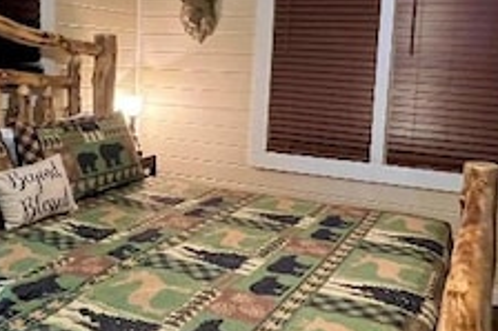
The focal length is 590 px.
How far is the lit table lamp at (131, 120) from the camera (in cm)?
399.6
